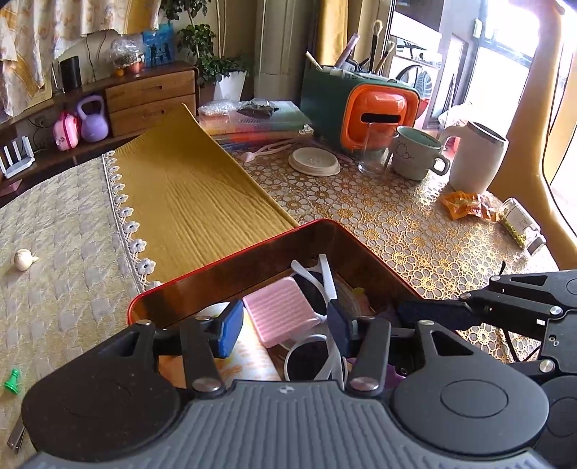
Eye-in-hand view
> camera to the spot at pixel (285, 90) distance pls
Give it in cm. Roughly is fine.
148
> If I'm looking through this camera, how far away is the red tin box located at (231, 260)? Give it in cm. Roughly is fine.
19
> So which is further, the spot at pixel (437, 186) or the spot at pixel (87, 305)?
spot at pixel (437, 186)
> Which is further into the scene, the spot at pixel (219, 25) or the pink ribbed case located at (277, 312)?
spot at pixel (219, 25)
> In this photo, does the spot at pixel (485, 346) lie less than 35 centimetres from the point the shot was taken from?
Yes.
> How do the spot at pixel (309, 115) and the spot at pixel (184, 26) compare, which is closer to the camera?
spot at pixel (309, 115)
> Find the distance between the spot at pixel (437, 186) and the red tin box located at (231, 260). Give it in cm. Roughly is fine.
42
